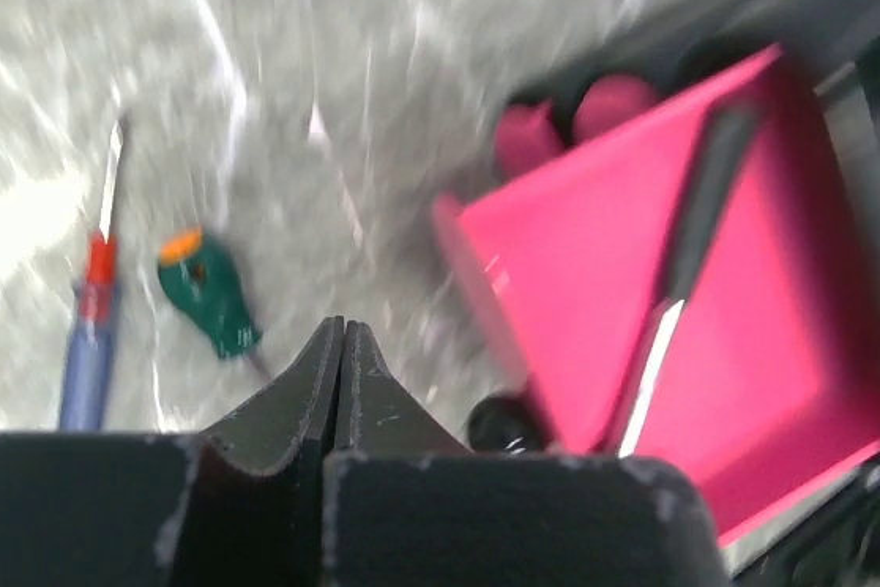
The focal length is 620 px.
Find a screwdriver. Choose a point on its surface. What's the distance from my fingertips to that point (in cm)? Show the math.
Where the fingertips would meet: pixel (348, 336), depth ≈ 14.9 cm
Screwdriver: pixel (730, 128), depth ≈ 22.2 cm
Forward = object depth − fingertip depth = 22.2 − 14.9 = 7.3 cm
Right of the fingertips ≈ 13.6 cm
Down from the fingertips ≈ -6.6 cm
Straight-line distance = √(forward² + right² + down²) = √(7.3² + 13.6² + (-6.6)²) = 16.8 cm
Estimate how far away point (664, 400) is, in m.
0.26
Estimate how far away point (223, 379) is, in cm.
30.8
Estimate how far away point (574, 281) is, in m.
0.24
